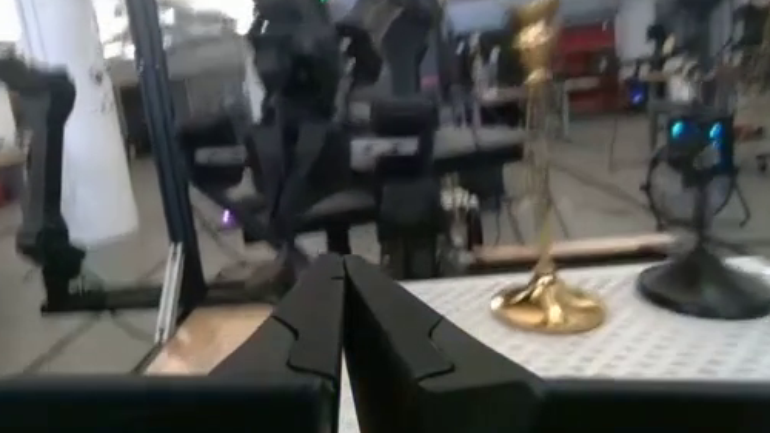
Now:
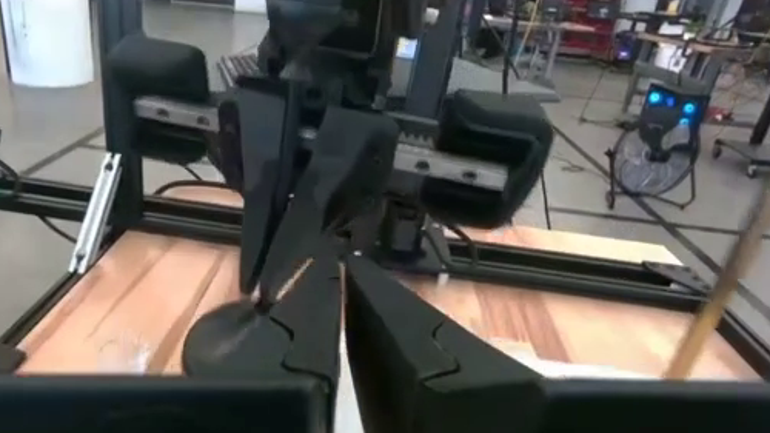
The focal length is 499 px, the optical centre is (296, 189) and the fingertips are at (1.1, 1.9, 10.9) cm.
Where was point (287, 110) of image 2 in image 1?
[279, 137]
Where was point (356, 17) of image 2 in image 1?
[305, 75]
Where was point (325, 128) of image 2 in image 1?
[301, 140]
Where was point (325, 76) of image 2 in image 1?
[296, 110]
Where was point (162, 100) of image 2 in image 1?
[210, 149]
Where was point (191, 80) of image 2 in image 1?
[226, 136]
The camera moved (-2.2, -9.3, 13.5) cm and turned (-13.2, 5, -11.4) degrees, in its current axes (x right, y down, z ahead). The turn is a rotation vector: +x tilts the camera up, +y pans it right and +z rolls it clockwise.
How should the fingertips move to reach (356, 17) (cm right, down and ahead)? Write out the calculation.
Same point in image 1: (305, 75)
Lens distortion: small
Without the rotation = (305, 75) rotated by (13.2, -5, 11.4) degrees = (297, -54)
Disparity in y = -54 − 17 = -71 px
Pixels from centre = -54 − 189 = -243 px
Depth = (focal length × move down − pixels from centre × move ahead) / disparity = (499 × (-9.3) − (-243) × 13.5) / (-71) = (-4640.7 − (-3280.5)) / (-71) = -1360.2 / (-71) = 19.2 cm
Right of the camera = (x − centre x) × depth / focal length = (356 − 296) × 19.2 / 499 = 2.3 cm
Down from the camera = (y − centre y) × depth / focal length = (17 − 189) × 19.2 / 499 = -6.6 cm
Offset = (right, down, depth) − fingertips = (2.3, -6.6, 19.2) − (1.1, 1.9, 10.9) = (1.2, -8.5, 8.3) cm
If I closed now, would that point be between the fingertips? no
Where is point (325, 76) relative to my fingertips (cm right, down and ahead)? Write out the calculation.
Same point in image 1: (296, 110)
Lens distortion: small
Without the rotation = (296, 110) rotated by (13.2, -5, 11.4) degrees = (280, -17)
Disparity in y = -17 − 76 = -93 px
Pixels from centre = -17 − 189 = -206 px
Depth = (focal length × move down − pixels from centre × move ahead) / disparity = (499 × (-9.3) − (-206) × 13.5) / (-93) = (-4640.7 − (-2781)) / (-93) = -1859.7 / (-93) = 20.0 cm
Right of the camera = (x − centre x) × depth / focal length = (325 − 296) × 20.0 / 499 = 1.2 cm
Down from the camera = (y − centre y) × depth / focal length = (76 − 189) × 20.0 / 499 = -4.5 cm
Offset = (right, down, depth) − fingertips = (1.2, -4.5, 20.0) − (1.1, 1.9, 10.9) = (0.1, -6.4, 9.1) cm
If I closed now, would that point be between the fingertips? no
